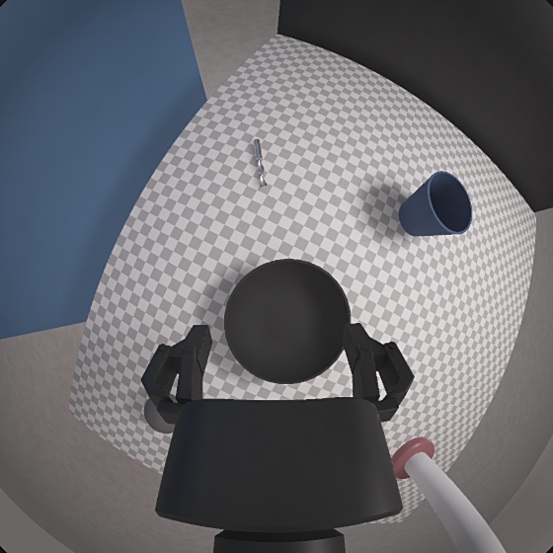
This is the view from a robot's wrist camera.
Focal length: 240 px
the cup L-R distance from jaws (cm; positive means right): 24
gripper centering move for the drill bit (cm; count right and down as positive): -2, -8
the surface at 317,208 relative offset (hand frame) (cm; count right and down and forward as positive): 5, -2, 21
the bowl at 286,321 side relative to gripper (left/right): right
